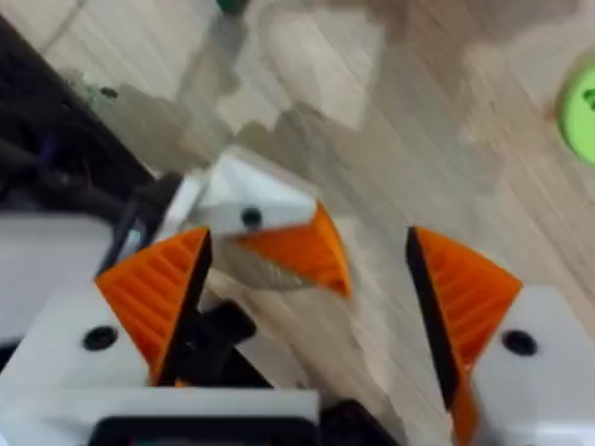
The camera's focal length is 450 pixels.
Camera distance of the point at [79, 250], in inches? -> Approximately 7.9 inches
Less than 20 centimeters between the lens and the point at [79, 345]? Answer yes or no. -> Yes
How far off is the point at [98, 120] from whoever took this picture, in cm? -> Approximately 39.5 centimeters
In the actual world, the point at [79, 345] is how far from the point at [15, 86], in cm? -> Approximately 35.5 centimeters
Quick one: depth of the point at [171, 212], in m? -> Approximately 0.205 meters
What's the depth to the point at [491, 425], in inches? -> Approximately 3.8 inches
